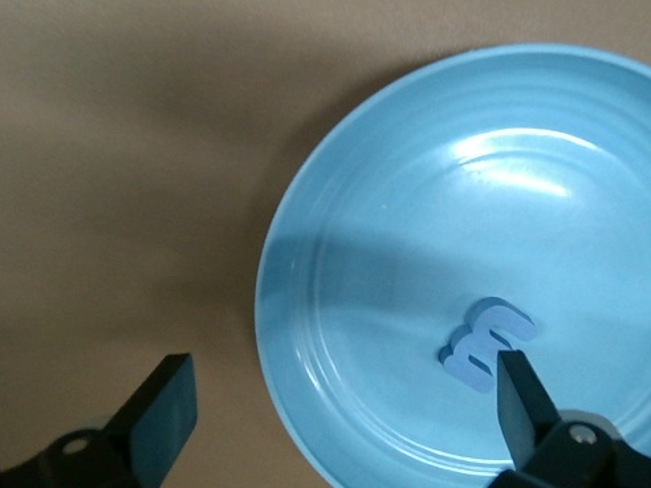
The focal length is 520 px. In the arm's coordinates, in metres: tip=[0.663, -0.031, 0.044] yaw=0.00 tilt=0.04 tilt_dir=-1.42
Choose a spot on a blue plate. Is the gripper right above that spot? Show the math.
Blue plate: pixel (550, 179)
Going straight down, the gripper lands at: (351, 307)
Offset right in the picture ≈ 0.077 m
Offset up in the picture ≈ 0.049 m
Picture right, in the arm's axes = (cos(yaw), sin(yaw)) = (cos(0.00), sin(0.00)) = (1.000, 0.000)
Picture up, in the arm's axes = (-sin(yaw), cos(yaw)) = (0.000, 1.000)
Move = offset right * picture right + offset up * picture up = 0.077 * (1.000, 0.000) + 0.049 * (0.000, 1.000) = (0.077, 0.049) m
Goal = tip + move = (0.663, -0.031) + (0.077, 0.049) = (0.740, 0.018) m
Length of the move = sqrt(0.077^2 + 0.049^2) = 0.091 m
Lined up (within 0.02 m)? 0.091 >= 0.02, so no
